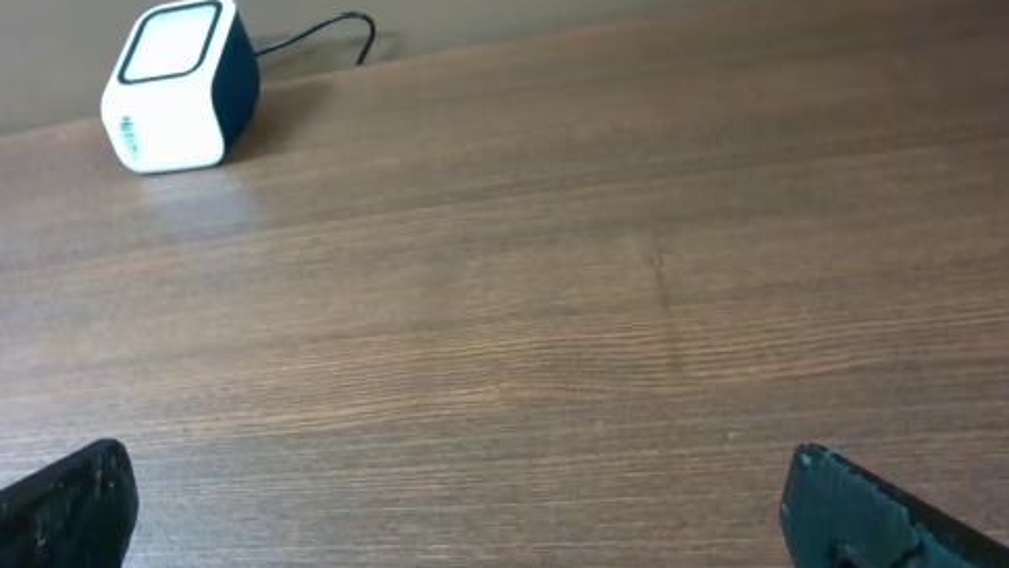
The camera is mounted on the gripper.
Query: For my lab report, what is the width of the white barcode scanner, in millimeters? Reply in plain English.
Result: Probably around 114 mm.
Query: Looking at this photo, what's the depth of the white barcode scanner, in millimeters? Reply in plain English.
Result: Its depth is about 467 mm.
